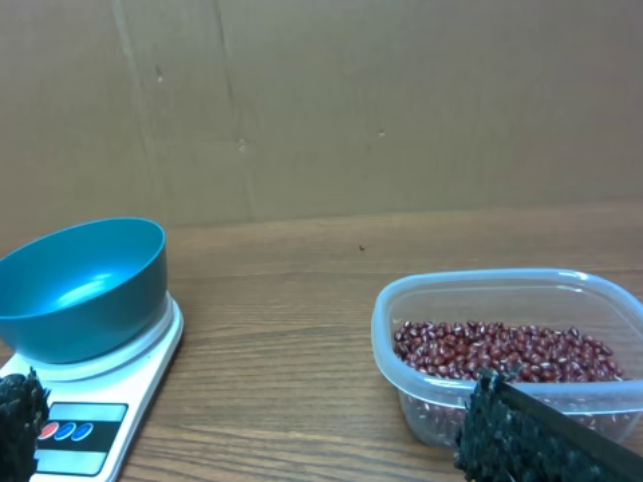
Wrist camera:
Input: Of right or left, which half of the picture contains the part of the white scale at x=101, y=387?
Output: Left
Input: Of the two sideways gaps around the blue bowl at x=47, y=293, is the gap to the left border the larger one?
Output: No
